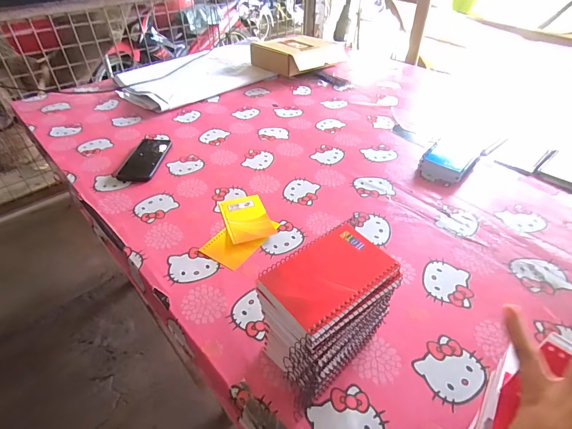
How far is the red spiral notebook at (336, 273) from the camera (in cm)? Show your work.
Edges: (284, 324), (382, 250)
True size across the line of sight: about 12.9 cm
Size in the image = sqrt((382 - 284)^2 + (324 - 250)^2) = 123 px
Focal length: about 340 px
Depth = focal length * true size / size in the image = 340 * 12.9 / 123 = 35.7 cm
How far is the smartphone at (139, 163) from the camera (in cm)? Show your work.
Edges: (161, 139), (128, 181)
True size across the line of sight: about 12.5 cm
Size in the image = sqrt((161 - 128)^2 + (181 - 139)^2) = 53 px
Depth = focal length * true size / size in the image = 340 * 12.5 / 53 = 80.2 cm
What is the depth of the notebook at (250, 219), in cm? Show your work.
Edges: (239, 198), (253, 240)
True size across the line of sight: about 8.5 cm
Size in the image = sqrt((253 - 239)^2 + (240 - 198)^2) = 44 px
Depth = focal length * true size / size in the image = 340 * 8.5 / 44 = 65.7 cm
